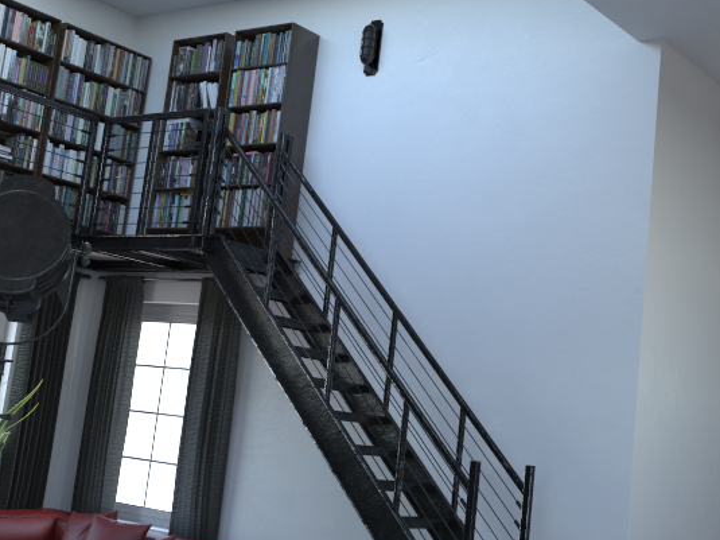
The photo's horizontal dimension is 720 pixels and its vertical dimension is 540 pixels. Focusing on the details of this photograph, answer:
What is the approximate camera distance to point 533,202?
7112 mm

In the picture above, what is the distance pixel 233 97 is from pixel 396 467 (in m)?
2.97

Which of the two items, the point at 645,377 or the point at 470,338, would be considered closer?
the point at 645,377

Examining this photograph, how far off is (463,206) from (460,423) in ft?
4.59

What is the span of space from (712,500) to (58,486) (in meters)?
4.80

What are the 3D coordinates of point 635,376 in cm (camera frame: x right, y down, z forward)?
(151, 58, 653)

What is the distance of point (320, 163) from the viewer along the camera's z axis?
26.9ft

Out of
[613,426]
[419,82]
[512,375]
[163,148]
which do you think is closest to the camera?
[613,426]

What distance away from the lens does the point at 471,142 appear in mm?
7463

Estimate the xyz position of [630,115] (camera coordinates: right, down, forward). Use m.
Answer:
(1.56, -0.89, 6.81)

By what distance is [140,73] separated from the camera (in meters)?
9.39

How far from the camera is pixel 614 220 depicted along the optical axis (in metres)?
6.77

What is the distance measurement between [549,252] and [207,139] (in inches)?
90.3

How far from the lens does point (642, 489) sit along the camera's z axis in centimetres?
657

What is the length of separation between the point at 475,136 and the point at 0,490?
4266 mm

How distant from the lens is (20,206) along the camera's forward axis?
3602 millimetres

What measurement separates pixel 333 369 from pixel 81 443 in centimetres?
303

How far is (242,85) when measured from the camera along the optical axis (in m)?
8.41

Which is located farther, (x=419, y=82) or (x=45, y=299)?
(x=45, y=299)

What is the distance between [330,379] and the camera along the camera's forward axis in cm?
674

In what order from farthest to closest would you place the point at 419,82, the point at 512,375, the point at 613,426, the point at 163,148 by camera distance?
the point at 163,148, the point at 419,82, the point at 512,375, the point at 613,426

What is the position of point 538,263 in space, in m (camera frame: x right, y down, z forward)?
(1.06, -0.04, 7.02)

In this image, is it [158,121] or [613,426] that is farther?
[158,121]
